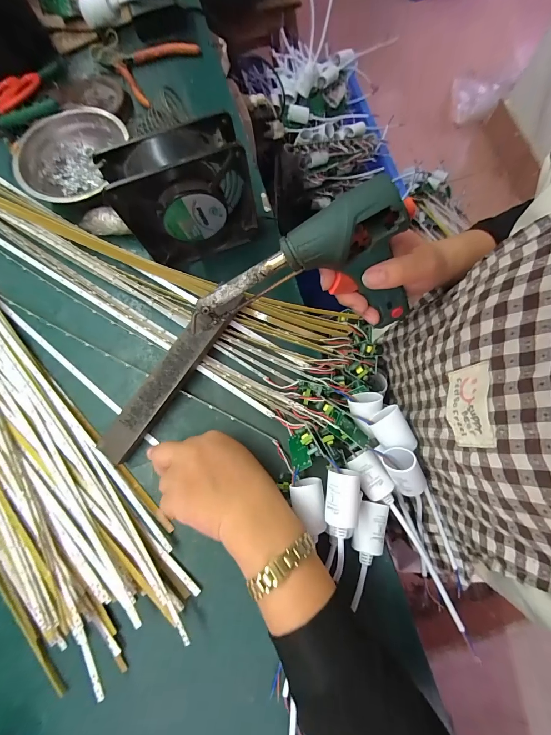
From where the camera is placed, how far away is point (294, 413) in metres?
0.32

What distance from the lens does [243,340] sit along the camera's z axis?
1.103 feet

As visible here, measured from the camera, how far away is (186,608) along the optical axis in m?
0.28

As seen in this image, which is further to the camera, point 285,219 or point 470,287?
point 285,219

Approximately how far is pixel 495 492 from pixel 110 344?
0.38 meters

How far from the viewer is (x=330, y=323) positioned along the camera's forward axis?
1.134 feet

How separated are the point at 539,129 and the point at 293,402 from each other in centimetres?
150.8

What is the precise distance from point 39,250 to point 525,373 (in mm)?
486

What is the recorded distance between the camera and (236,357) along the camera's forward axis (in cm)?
33.5

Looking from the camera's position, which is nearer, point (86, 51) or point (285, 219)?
point (86, 51)

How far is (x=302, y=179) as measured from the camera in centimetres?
72.5

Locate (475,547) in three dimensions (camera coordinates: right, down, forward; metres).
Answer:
(0.171, 0.155, 0.260)

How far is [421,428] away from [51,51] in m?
0.70

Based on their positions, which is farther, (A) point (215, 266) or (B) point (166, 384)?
(A) point (215, 266)

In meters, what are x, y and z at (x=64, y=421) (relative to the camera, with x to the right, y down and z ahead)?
(-0.212, 0.055, 0.324)

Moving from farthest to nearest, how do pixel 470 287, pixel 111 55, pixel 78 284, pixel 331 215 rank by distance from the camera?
1. pixel 111 55
2. pixel 78 284
3. pixel 470 287
4. pixel 331 215

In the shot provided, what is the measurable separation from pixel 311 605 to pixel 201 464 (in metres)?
0.12

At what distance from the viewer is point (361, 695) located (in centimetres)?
17.9

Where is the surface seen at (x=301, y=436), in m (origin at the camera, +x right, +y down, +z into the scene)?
(0.025, 0.065, 0.293)

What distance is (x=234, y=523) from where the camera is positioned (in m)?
0.23

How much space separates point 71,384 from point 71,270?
13.3 centimetres

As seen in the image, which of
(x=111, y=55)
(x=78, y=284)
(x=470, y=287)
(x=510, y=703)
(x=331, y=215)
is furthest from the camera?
(x=510, y=703)

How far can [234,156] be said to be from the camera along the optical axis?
26.3cm
